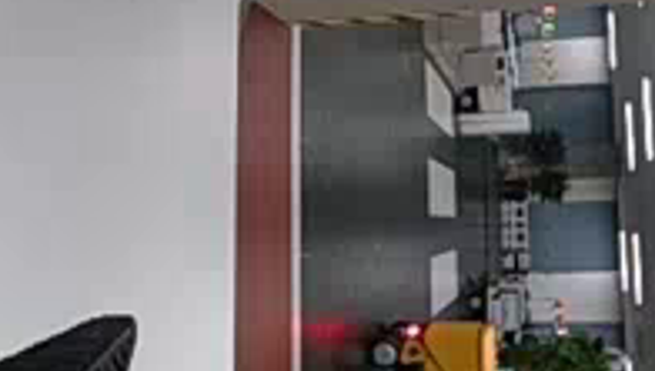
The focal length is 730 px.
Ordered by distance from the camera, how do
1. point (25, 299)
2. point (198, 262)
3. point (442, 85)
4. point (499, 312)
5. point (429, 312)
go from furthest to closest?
point (499, 312) > point (442, 85) > point (429, 312) > point (198, 262) > point (25, 299)

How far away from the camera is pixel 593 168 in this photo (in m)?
11.491

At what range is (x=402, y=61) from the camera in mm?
5792

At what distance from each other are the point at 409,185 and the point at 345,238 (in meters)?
1.972

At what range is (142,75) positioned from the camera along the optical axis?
18.94 inches

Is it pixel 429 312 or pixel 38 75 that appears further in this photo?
pixel 429 312

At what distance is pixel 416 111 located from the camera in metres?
6.289

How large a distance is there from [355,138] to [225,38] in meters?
3.749

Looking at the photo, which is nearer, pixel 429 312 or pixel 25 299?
pixel 25 299

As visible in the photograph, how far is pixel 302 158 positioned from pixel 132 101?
294.2 centimetres

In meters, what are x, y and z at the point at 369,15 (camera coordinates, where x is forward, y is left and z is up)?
(2.929, -0.174, 0.697)

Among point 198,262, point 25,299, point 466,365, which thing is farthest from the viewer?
point 466,365

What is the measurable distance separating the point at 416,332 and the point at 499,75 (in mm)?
5340

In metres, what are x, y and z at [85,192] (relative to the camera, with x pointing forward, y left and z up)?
(0.426, 0.133, -0.003)

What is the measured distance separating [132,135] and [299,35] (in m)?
2.943

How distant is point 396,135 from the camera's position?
18.059 feet

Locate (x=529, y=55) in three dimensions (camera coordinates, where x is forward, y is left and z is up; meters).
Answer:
(11.324, -3.268, 2.105)

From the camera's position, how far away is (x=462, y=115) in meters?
9.320

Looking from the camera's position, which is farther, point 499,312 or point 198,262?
point 499,312

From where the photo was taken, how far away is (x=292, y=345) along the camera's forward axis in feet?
10.574

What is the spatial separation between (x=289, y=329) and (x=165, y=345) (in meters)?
2.740

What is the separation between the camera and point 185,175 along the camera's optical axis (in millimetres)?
534

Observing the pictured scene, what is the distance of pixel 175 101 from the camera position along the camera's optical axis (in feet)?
1.710
